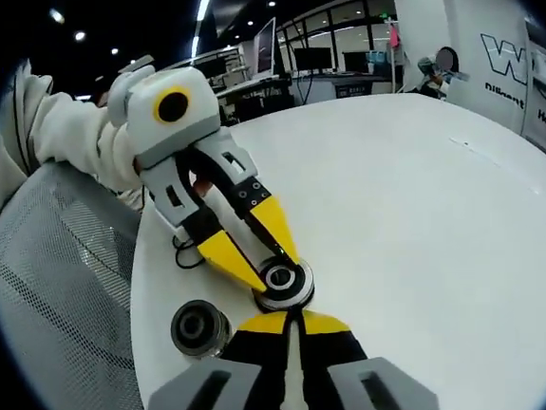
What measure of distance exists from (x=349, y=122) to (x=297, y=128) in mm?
115

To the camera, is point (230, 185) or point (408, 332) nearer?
point (408, 332)

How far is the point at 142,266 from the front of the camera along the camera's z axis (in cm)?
18.7

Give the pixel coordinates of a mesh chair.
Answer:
[50, 288]

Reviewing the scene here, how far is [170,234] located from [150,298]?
86 millimetres

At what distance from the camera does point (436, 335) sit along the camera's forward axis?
75mm

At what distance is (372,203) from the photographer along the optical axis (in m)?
0.184

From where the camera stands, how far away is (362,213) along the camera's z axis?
0.177 metres

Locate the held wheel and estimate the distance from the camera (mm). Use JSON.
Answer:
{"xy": [285, 280], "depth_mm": 121}

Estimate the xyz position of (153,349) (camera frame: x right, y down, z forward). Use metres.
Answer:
(-0.100, 0.113, 0.109)

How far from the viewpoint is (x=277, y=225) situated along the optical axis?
132mm

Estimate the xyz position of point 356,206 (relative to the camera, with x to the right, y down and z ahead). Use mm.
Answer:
(82, 1, 186)

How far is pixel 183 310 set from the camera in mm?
116

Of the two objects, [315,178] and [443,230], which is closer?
[443,230]

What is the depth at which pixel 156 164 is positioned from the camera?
0.132m

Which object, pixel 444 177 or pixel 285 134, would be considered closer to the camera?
pixel 444 177

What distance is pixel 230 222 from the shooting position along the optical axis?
8.26 inches

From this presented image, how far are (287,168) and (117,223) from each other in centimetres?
26.5
